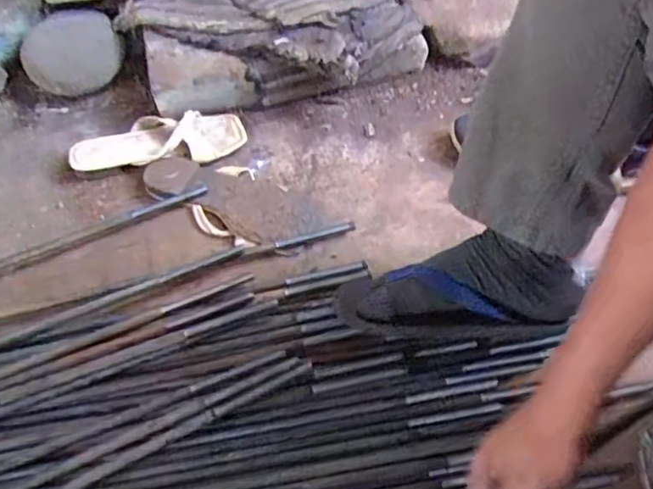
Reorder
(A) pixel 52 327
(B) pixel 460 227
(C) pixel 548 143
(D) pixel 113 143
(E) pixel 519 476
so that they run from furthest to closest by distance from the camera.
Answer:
(D) pixel 113 143, (B) pixel 460 227, (A) pixel 52 327, (C) pixel 548 143, (E) pixel 519 476

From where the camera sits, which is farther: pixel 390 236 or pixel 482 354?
pixel 390 236

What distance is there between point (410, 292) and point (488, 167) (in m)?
0.153

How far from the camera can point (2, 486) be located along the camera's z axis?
0.539 metres

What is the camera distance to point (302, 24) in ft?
2.760

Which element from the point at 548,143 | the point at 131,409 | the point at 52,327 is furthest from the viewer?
the point at 52,327

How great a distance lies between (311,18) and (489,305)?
52.2 cm

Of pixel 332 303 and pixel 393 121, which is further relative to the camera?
pixel 393 121

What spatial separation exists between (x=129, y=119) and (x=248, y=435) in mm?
576

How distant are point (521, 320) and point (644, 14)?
31.8 centimetres

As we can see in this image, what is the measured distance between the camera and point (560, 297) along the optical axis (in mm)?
562

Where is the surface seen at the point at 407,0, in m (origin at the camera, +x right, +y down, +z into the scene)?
(0.132, -0.396, 0.911)

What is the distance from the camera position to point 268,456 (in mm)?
557

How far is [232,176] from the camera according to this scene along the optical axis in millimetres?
787

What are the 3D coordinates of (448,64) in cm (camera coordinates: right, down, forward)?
(19.7, -29.0, 90.4)

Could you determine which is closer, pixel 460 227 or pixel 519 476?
pixel 519 476

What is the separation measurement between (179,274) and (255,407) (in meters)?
0.192

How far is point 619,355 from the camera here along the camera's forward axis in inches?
13.82

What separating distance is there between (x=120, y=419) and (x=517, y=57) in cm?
50.6

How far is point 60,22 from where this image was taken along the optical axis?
953mm

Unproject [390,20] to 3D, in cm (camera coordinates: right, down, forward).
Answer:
(9.9, -34.4, 86.4)

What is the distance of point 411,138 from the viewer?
0.824 meters

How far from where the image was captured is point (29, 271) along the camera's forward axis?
71.2 centimetres
